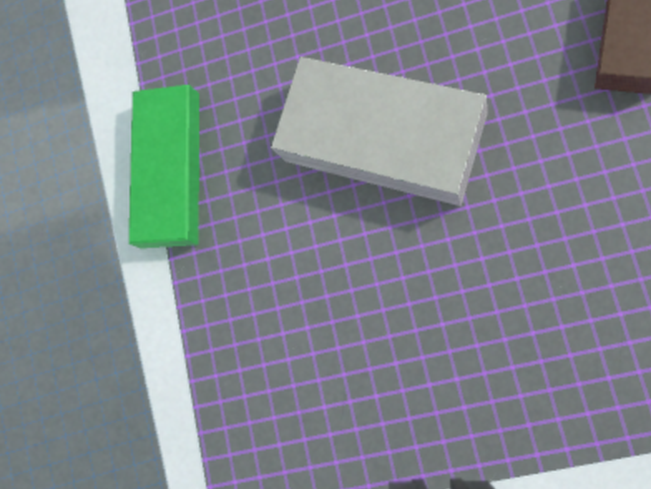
### how far the surface at (611, 260) from the block located at (381, 128)
(in millimeters) A rough figure will do. Leave out the unit.
146

### What distance separates the block located at (381, 128) from the camera? (in millimeters) A rough figure will do. Leave out the unit.
460

### From where the camera stands, is the surface at (337, 138) or the surface at (137, 473) closer?
surface at (337, 138)

### Estimate depth: the surface at (611, 260). (in millimeters) A rough figure will do. Leave out the unit.
456

### In this photo, does the surface at (580, 243) lie less than 200 millimeters from the point the shot was taken from?
No.

### what depth is the surface at (44, 57) at
(in millimeters) A rough figure will do. Leave out the unit.
1602

### In this picture, how far from the camera is the surface at (593, 115)? (in millimeters) A rough figure will do. Leave out the unit.
470

### What depth does the camera see the surface at (318, 318) at? (in millimeters) A rough figure will do. Leave out the unit.
485

